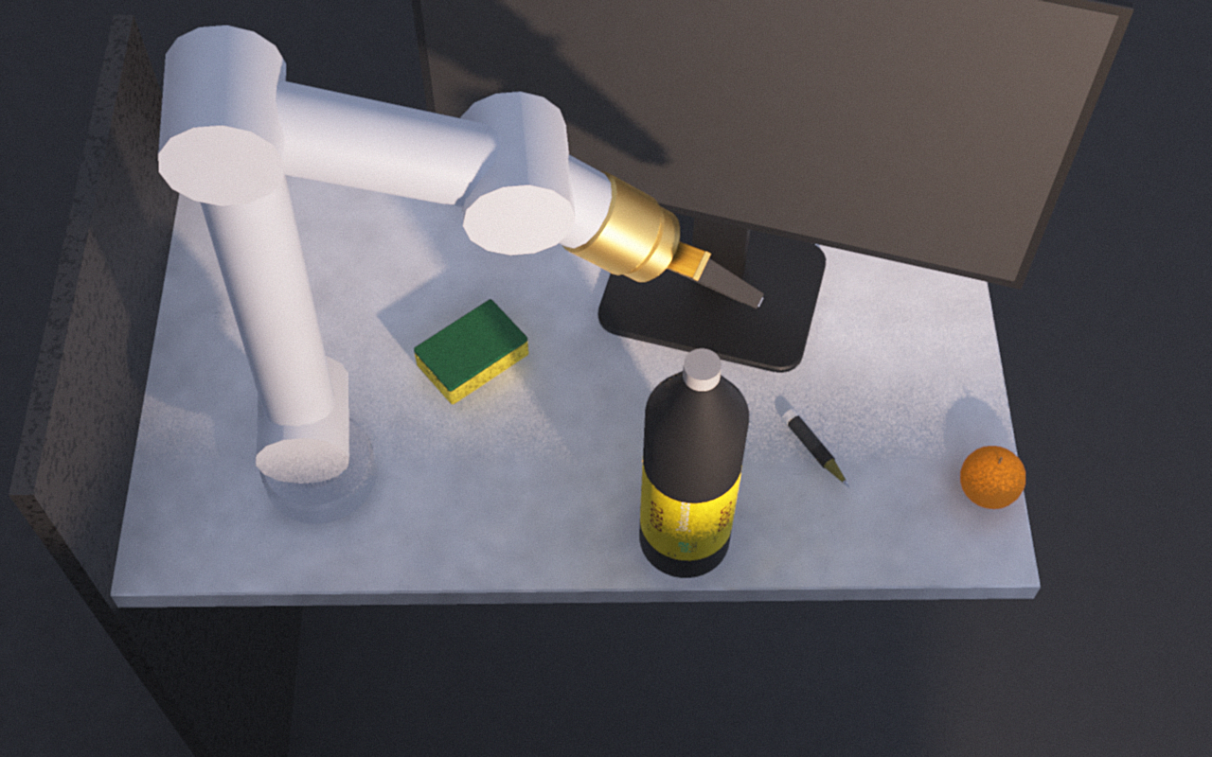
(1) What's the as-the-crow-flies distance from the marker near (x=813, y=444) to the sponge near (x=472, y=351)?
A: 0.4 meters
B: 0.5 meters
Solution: A
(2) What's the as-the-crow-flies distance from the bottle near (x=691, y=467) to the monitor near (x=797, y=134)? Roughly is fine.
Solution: 0.3 meters
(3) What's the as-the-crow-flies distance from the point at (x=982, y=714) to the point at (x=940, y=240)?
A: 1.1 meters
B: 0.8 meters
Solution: A
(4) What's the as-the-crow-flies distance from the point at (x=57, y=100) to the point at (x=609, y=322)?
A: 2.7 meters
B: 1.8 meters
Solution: B
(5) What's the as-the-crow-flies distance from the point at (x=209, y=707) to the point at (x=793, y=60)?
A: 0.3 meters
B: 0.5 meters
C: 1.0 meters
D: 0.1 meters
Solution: C
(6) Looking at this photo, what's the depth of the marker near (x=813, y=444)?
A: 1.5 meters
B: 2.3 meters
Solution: A
